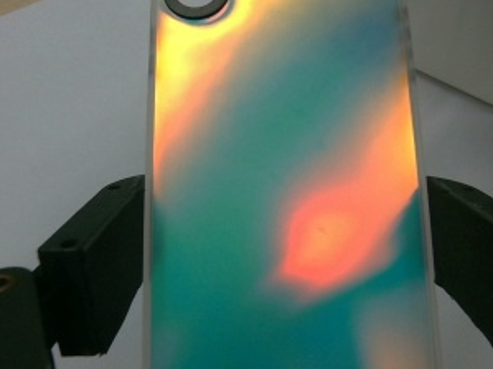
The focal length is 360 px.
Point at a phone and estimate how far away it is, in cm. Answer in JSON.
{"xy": [287, 274], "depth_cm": 7.4}
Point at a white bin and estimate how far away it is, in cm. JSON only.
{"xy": [492, 20], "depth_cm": 22.1}
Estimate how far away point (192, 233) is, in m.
0.074
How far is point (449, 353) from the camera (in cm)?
16.2
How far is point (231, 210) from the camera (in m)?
0.075
